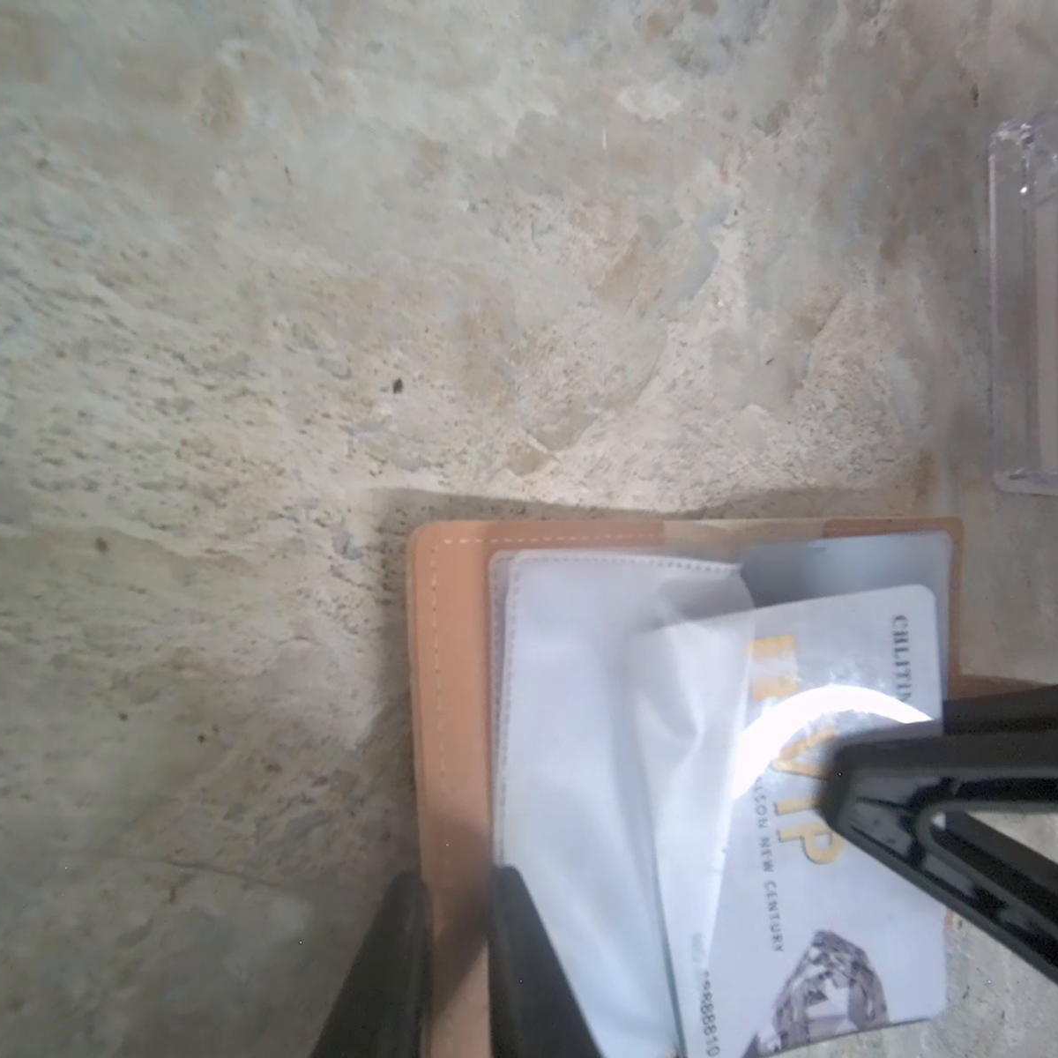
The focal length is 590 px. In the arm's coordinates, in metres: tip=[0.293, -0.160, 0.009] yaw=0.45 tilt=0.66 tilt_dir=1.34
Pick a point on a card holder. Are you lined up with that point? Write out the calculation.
Card holder: pixel (451, 686)
Where the gripper would land if lowered vertically: (446, 894)
Offset right in the image ≈ 0.000 m
Offset up in the image ≈ 0.031 m
Image right, in the arm's axes = (cos(yaw), sin(yaw)) = (cos(0.45), sin(0.45)) = (0.900, 0.435)
Image up, in the arm's axes = (-sin(yaw), cos(yaw)) = (-0.435, 0.900)
Move = offset right × image right + offset up × image up = 0.000 × (0.900, 0.435) + 0.031 × (-0.435, 0.900) = (-0.013, 0.028) m
New position = tip + move = (0.293, -0.160) + (-0.013, 0.028) = (0.280, -0.132) m
Length of the move = √((-0.013)² + 0.028²) = 0.031 m
Lined up (within 0.02 m)? 0.031 ≥ 0.02, so no
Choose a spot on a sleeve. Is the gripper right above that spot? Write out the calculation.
Sleeve: pixel (579, 733)
Where the gripper would land if lowered vertically: (446, 894)
Offset right in the image ≈ 0.026 m
Offset up in the image ≈ 0.021 m
Image right, in the arm's axes = (cos(yaw), sin(yaw)) = (cos(0.45), sin(0.45)) = (0.900, 0.435)
Image up, in the arm's axes = (-sin(yaw), cos(yaw)) = (-0.435, 0.900)
Move = offset right × image right + offset up × image up = 0.026 × (0.900, 0.435) + 0.021 × (-0.435, 0.900) = (0.014, 0.030) m
New position = tip + move = (0.293, -0.160) + (0.014, 0.030) = (0.307, -0.130) m
Length of the move = √(0.014² + 0.030²) = 0.033 m
Lined up (within 0.02 m)? 0.033 ≥ 0.02, so no
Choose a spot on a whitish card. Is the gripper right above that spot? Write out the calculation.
Whitish card: pixel (826, 915)
Where the gripper would land if lowered vertically: (446, 894)
Offset right in the image ≈ 0.086 m
Offset up in the image ≈ -0.020 m
Image right, in the arm's axes = (cos(yaw), sin(yaw)) = (cos(0.45), sin(0.45)) = (0.900, 0.435)
Image up, in the arm's axes = (-sin(yaw), cos(yaw)) = (-0.435, 0.900)
Move = offset right × image right + offset up × image up = 0.086 × (0.900, 0.435) + (-0.020) × (-0.435, 0.900) = (0.086, 0.019) m
New position = tip + move = (0.293, -0.160) + (0.086, 0.019) = (0.379, -0.141) m
Length of the move = √(0.086² + 0.019²) = 0.088 m
Lined up (within 0.02 m)? 0.088 ≥ 0.02, so no
